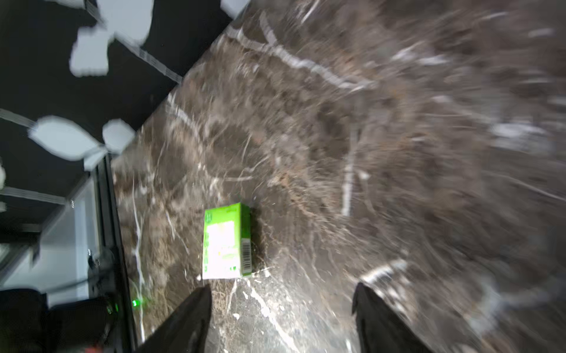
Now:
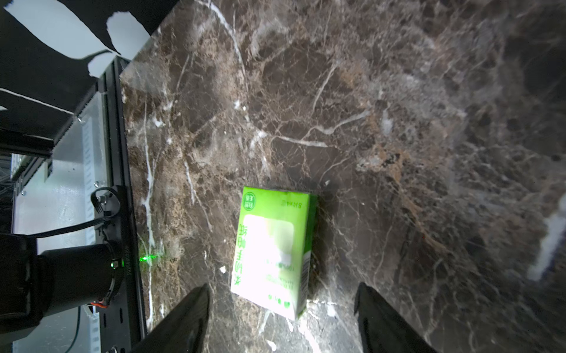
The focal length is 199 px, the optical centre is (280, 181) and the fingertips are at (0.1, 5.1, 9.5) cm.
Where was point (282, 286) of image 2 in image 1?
[230, 258]
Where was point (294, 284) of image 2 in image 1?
[237, 256]
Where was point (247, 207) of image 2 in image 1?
[208, 221]
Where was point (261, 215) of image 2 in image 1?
[215, 223]
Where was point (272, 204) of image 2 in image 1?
[221, 214]
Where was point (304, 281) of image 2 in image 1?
[245, 256]
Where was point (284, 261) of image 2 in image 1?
[230, 244]
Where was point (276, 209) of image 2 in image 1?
[223, 216]
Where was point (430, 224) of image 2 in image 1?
[304, 203]
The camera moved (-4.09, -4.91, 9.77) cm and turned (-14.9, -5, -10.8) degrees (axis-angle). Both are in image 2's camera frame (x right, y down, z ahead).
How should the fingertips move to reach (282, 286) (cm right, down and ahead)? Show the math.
Same point in image 1: (230, 258)
Lens distortion: small
With the camera's turn undone = (230, 258) rotated by (14.9, 5, 10.8) degrees = (243, 194)
Shift in y = 194 - 286 = -92 px
Pixels from centre = 194 - 181 = 13 px
Depth = (focal length × move down - pixels from centre × move ahead) / shift = (199 × (-4.91) - 13 × 9.77) / (-92) = (-977.09 - 127.01) / (-92) = -1104.1 / (-92) = 12.0 cm
Right of the camera ≈ 0.1 cm
Down from the camera ≈ 5.9 cm
From the fingertips = (right, down, depth) - fingertips = (0.1, 5.9, 12.0) - (0.1, 5.1, 9.5) = (0.0, 0.8, 2.5) cm
Is that point where the fingertips would close? no
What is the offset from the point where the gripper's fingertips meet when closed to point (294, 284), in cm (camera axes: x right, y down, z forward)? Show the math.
Same point in image 1: (237, 256)
Lens distortion: small
With the camera's turn undone = (237, 256) rotated by (14.9, 5, 10.8) degrees = (249, 194)
Shift in y = 194 - 284 = -90 px
Pixels from centre = 194 - 181 = 13 px
Depth = (focal length × move down - pixels from centre × move ahead) / shift = (199 × (-4.91) - 13 × 9.77) / (-90) = (-977.09 - 127.01) / (-90) = -1104.1 / (-90) = 12.3 cm
Right of the camera ≈ 0.9 cm
Down from the camera ≈ 5.9 cm
From the fingertips = (right, down, depth) - fingertips = (0.9, 5.9, 12.3) - (0.1, 5.1, 9.5) = (0.8, 0.8, 2.8) cm
Is that point where the fingertips would close? no
